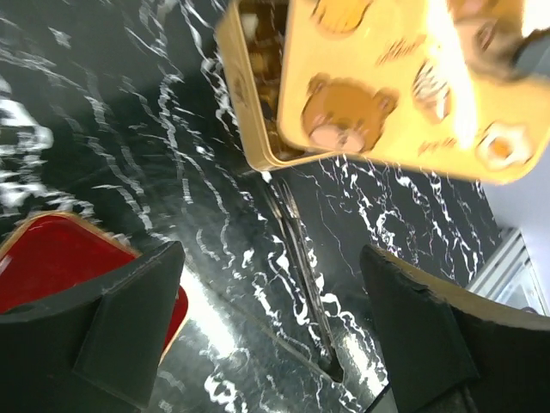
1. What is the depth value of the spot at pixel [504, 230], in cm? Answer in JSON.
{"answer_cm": 65.5}
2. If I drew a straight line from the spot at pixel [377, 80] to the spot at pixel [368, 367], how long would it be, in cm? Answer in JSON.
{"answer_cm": 40.3}
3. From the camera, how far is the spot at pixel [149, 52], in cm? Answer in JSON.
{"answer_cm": 34.7}
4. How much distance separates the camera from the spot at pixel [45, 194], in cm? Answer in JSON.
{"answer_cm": 30.0}
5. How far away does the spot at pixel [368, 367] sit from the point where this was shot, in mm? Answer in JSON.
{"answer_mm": 472}
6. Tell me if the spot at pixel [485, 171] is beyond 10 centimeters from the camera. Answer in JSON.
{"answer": true}
